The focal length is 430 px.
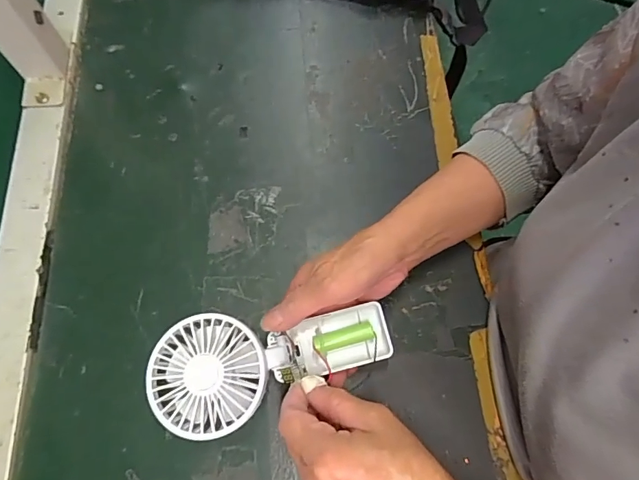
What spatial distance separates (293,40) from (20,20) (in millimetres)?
258

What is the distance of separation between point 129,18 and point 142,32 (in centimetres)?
2.5

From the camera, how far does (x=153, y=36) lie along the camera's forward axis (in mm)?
482

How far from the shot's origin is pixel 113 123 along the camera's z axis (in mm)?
442

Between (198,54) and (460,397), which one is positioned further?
(198,54)

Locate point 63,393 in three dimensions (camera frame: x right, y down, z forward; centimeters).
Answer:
(-20.8, 12.5, 35.7)

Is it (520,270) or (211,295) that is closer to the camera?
(520,270)

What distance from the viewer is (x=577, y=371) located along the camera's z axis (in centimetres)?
26.1

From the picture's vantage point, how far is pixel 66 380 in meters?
0.361

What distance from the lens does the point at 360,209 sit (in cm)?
41.6

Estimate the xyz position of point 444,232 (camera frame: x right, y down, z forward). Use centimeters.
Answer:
(10.1, -0.6, 35.0)

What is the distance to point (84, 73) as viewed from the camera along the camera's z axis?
0.462 metres

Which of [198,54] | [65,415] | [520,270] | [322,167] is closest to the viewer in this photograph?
[520,270]

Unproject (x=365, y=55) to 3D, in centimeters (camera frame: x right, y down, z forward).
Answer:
(5.1, -20.2, 47.1)

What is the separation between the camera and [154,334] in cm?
37.4

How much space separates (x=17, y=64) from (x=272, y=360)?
379mm

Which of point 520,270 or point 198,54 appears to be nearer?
point 520,270

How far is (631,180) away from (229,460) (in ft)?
1.108

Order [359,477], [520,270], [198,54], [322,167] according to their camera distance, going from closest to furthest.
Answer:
1. [359,477]
2. [520,270]
3. [322,167]
4. [198,54]

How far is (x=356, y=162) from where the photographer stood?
0.436 m

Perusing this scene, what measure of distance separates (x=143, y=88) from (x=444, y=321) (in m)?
0.384

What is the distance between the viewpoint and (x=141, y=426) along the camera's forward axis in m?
0.353

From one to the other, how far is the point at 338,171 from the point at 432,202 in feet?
0.403
